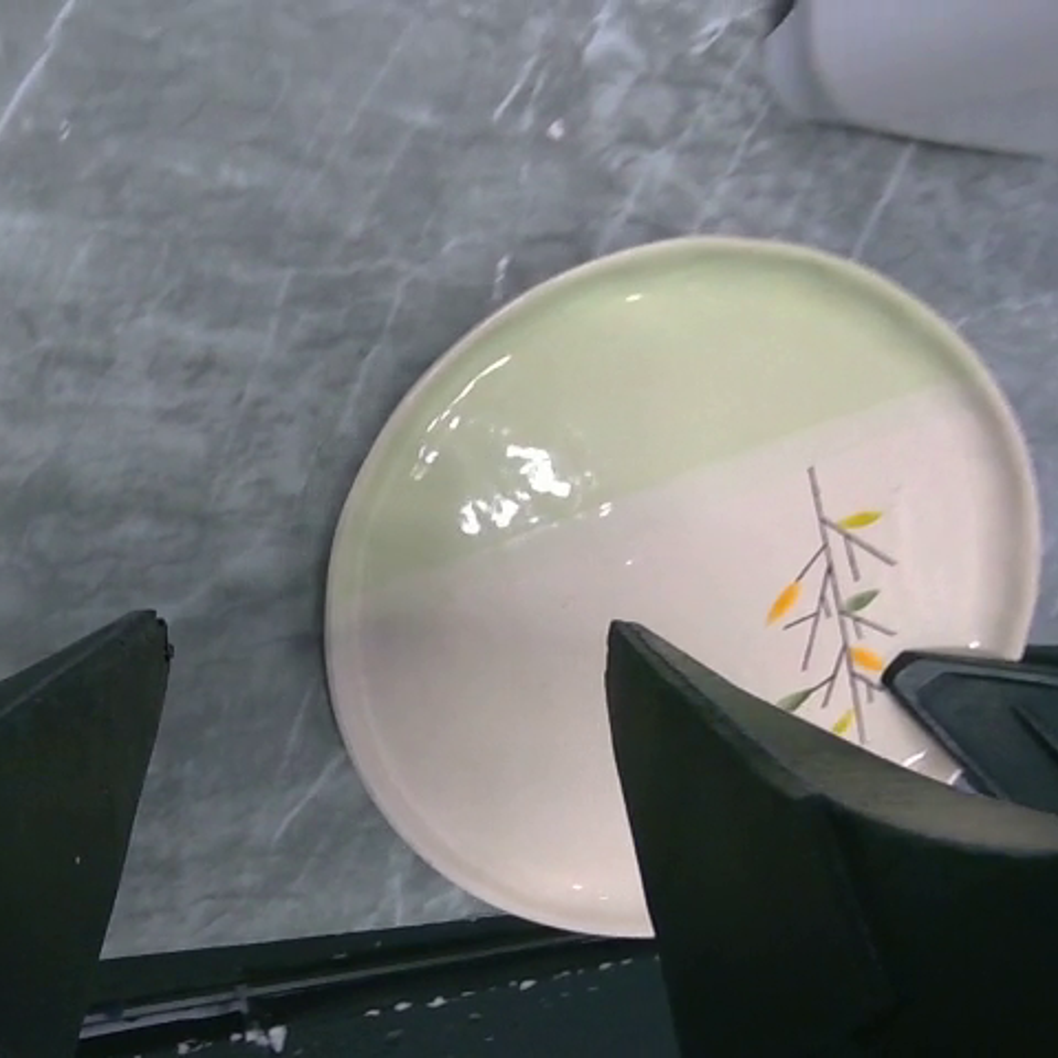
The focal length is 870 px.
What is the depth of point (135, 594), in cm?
21.9
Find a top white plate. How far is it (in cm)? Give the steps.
Pixel: (719, 441)
Edges: (345, 740), (1002, 397)
Span in the image = sqrt((1002 - 345)^2 + (740 - 397)^2) = 741 px
True span ≈ 21.0 cm
Distance = focal length * true span / span in the image = 870 * 21.0 / 741 = 24.7 cm
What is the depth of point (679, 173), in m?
0.291
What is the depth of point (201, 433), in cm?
22.1
